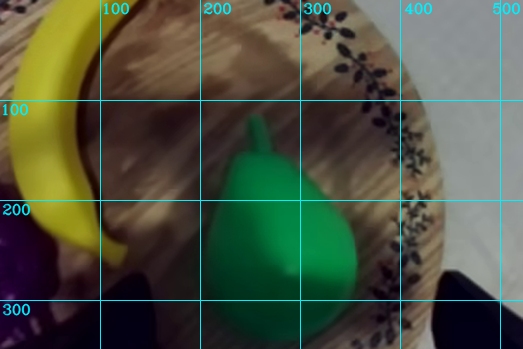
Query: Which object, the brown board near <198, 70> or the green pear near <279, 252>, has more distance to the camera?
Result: The brown board
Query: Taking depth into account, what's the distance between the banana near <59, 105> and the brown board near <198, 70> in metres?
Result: 0.071m
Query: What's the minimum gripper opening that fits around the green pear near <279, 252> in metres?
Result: 0.061m
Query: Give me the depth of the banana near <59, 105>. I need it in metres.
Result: 0.174m
